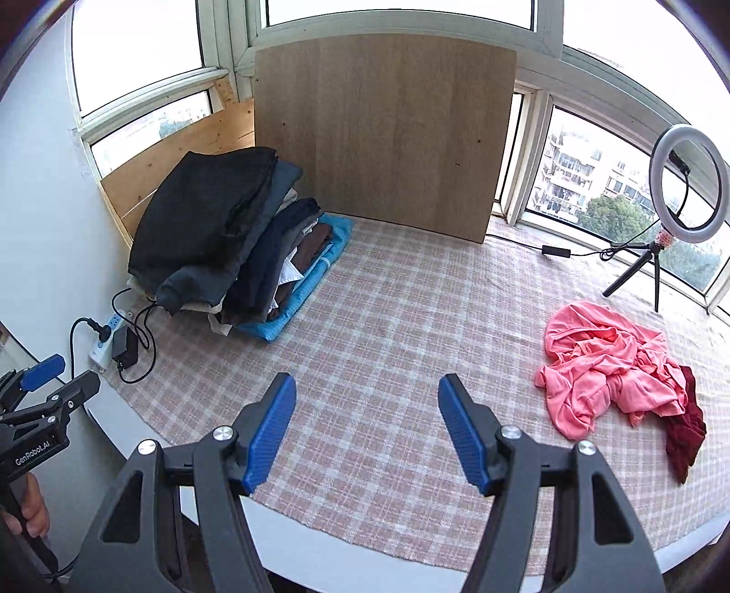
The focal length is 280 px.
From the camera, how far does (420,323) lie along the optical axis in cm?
42.0

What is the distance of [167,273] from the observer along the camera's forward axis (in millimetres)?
316

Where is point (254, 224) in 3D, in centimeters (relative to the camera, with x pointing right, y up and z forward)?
(-15.5, 11.2, 35.7)

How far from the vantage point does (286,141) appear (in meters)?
0.537

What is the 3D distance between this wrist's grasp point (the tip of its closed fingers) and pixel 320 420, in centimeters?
23.2

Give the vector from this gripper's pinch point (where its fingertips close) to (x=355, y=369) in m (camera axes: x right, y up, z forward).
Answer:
(-0.015, -0.049, 0.244)

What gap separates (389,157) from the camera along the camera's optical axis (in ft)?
1.636

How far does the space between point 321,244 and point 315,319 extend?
0.139 meters

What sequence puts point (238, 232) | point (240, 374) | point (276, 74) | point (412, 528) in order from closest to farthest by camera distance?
point (412, 528) < point (238, 232) < point (240, 374) < point (276, 74)

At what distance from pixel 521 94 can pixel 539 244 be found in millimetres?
346

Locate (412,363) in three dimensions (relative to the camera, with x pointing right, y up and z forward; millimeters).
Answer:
(63, -79, 376)

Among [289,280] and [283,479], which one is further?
[289,280]

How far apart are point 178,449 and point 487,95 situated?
1.904ft

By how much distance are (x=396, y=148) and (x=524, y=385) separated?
47.2 centimetres

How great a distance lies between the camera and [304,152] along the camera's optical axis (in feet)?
1.791

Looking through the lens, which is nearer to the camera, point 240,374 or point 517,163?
point 240,374

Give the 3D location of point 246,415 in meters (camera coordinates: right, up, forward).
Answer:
(-0.040, -0.037, 0.083)

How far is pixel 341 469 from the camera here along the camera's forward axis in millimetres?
288

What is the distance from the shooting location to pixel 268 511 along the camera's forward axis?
0.250 m

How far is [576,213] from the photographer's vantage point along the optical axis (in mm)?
544

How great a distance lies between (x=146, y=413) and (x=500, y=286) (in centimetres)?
63.8

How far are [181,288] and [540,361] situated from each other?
1.694 feet

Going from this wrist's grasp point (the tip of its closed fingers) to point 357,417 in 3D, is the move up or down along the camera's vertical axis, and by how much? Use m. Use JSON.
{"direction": "down", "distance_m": 0.101}

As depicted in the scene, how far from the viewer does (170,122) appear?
0.421m

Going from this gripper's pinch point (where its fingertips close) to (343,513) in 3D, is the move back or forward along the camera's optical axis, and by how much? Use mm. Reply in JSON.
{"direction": "forward", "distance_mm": 123}

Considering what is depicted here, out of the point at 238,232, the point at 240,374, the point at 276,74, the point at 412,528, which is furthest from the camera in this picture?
the point at 276,74

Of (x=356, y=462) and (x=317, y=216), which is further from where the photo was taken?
(x=317, y=216)
